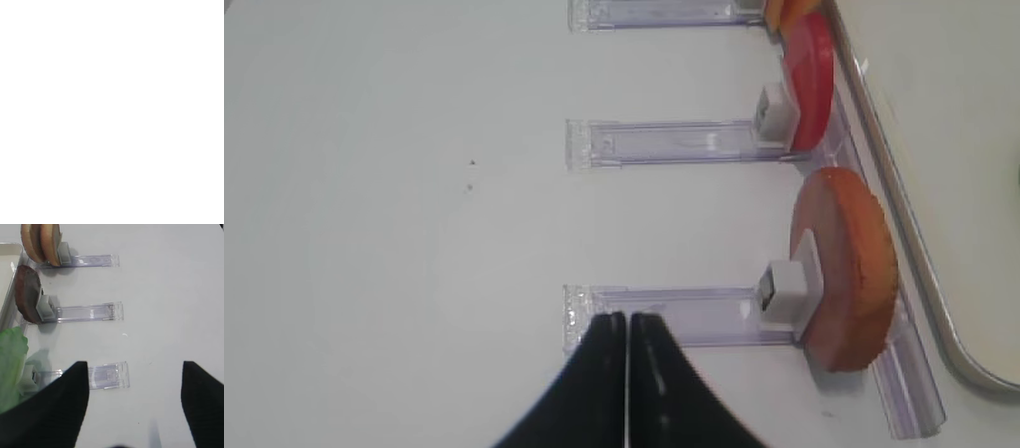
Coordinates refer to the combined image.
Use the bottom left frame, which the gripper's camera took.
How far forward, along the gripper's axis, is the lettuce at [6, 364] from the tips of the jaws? 4.9 inches
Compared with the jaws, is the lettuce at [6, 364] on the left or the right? Left
